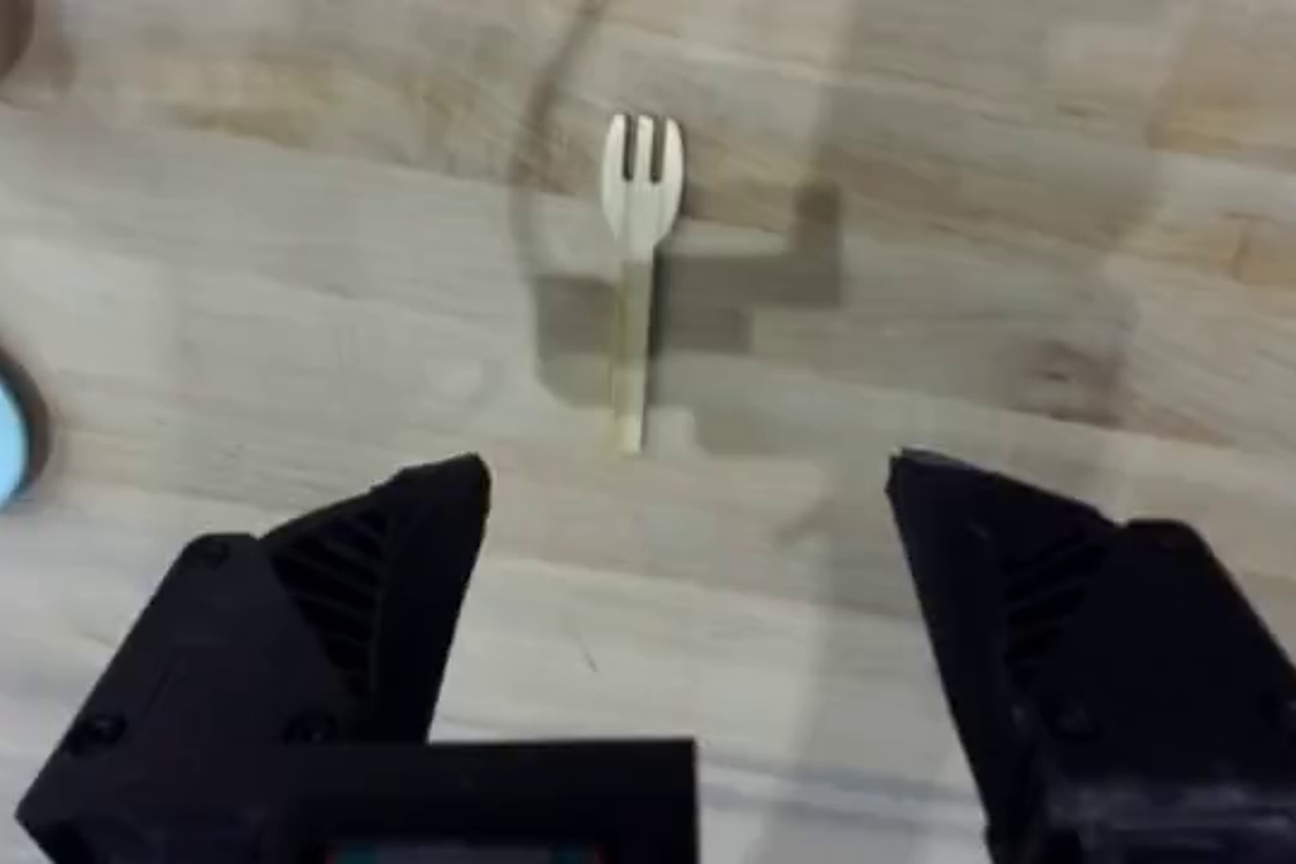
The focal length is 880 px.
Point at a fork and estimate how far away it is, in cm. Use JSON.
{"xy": [642, 147], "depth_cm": 26.9}
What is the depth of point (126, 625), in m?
0.36
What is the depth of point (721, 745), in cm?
36.9
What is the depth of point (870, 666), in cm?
34.8
